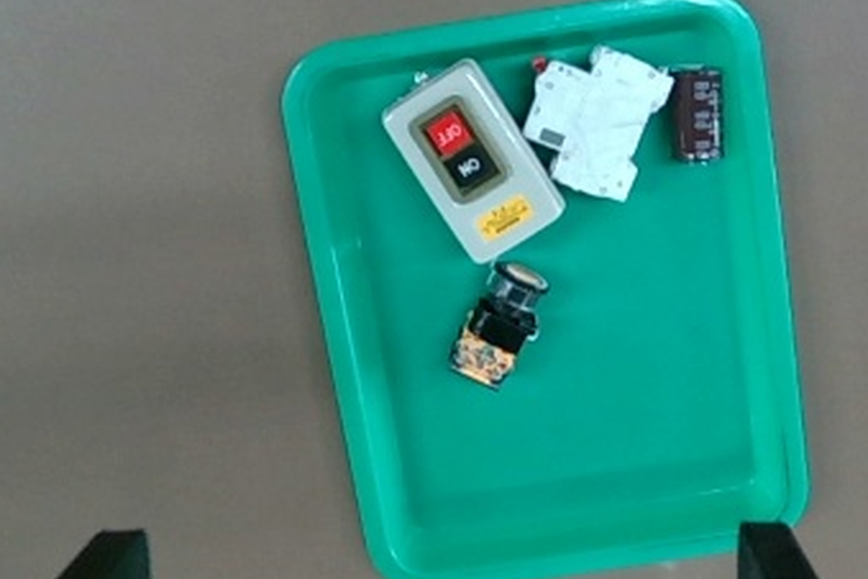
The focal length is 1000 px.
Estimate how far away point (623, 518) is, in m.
0.608
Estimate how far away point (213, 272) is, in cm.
58.8
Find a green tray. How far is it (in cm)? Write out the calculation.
Pixel: (643, 429)
Edge pixels: (512, 16), (597, 568)
Apparent size = sqrt((597 - 512)^2 + (568 - 16)^2) = 559 px
Physical size ≈ 33.4 cm
Distance = focal length * physical size / apparent size = 1000 * 33.4 / 559 = 59.7 cm
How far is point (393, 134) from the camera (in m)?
0.526
